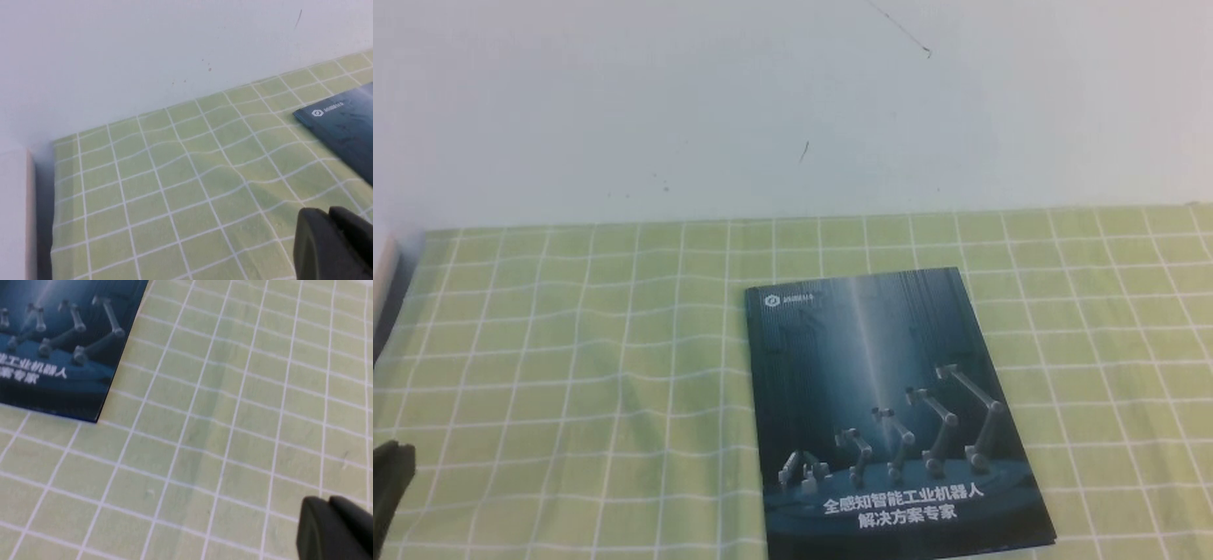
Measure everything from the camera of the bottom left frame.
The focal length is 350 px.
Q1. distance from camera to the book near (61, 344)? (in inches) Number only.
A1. 15.2

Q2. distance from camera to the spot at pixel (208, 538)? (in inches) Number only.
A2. 12.2

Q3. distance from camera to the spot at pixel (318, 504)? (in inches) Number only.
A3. 4.2

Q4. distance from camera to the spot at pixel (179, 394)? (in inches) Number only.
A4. 15.0

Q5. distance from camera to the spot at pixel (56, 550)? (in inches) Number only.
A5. 11.3

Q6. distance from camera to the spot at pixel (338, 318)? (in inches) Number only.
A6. 19.0

